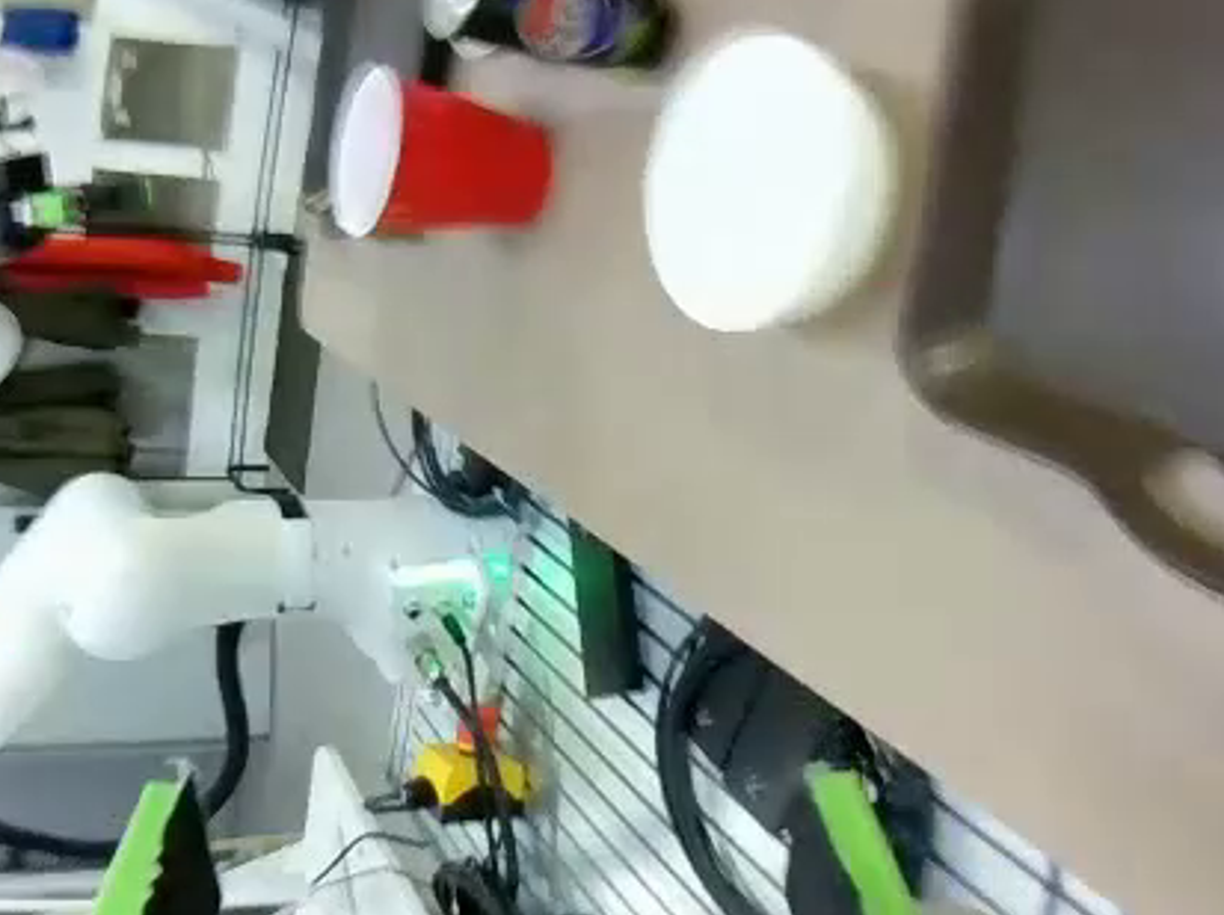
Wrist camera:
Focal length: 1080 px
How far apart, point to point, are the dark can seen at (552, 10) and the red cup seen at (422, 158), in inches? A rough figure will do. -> Looks like 5 inches.
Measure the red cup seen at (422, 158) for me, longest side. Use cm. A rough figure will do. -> It comes to about 13 centimeters.
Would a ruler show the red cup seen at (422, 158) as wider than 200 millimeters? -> no
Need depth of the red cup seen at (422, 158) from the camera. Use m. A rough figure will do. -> About 0.56 meters from the camera.
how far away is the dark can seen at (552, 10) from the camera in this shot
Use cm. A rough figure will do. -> Somewhere near 46 centimeters.
